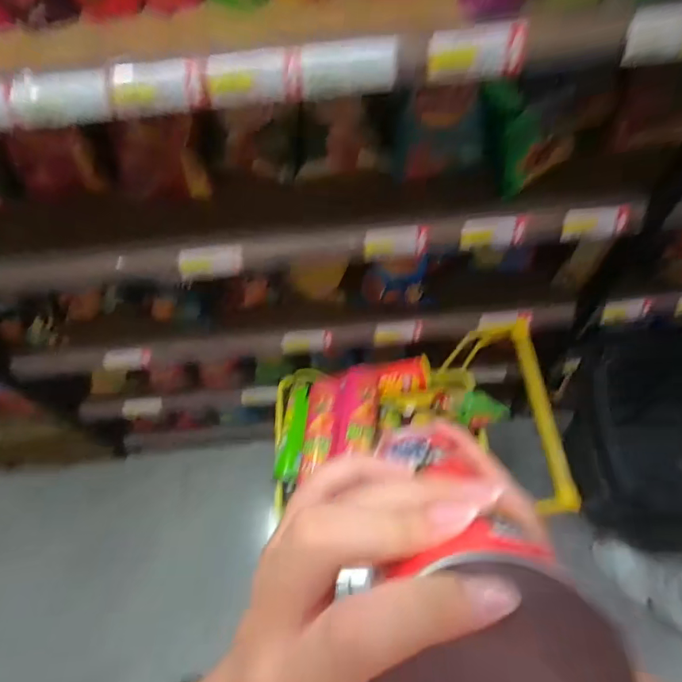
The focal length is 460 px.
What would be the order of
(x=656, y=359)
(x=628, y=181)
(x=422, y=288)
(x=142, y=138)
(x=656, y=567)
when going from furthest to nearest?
1. (x=656, y=359)
2. (x=656, y=567)
3. (x=422, y=288)
4. (x=628, y=181)
5. (x=142, y=138)

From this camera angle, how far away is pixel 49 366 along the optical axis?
1023mm

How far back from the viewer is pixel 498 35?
447 millimetres

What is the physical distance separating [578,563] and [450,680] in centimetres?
131.2

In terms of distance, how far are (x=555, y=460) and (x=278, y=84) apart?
0.683 metres

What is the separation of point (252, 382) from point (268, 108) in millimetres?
638

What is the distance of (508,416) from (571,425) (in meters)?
0.165

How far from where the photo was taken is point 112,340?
95.2 cm

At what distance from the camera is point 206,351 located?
1.023 metres

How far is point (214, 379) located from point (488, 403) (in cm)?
63.0

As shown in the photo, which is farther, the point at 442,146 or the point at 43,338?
the point at 43,338

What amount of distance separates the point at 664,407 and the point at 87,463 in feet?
5.539

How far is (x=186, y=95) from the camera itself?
46.6cm

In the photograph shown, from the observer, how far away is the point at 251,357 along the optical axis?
1050 millimetres

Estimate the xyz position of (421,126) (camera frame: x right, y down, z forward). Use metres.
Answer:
(0.115, -0.307, 0.658)

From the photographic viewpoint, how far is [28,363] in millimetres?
983

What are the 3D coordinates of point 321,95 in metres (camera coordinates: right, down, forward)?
(-0.020, -0.251, 0.471)

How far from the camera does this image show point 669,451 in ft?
4.351

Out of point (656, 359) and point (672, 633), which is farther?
point (656, 359)

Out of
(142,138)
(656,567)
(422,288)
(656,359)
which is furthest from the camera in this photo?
(656,359)

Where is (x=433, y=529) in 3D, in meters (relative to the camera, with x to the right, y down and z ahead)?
(0.026, 0.052, 0.127)

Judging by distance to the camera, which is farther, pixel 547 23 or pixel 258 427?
pixel 258 427

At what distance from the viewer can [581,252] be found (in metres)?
0.816
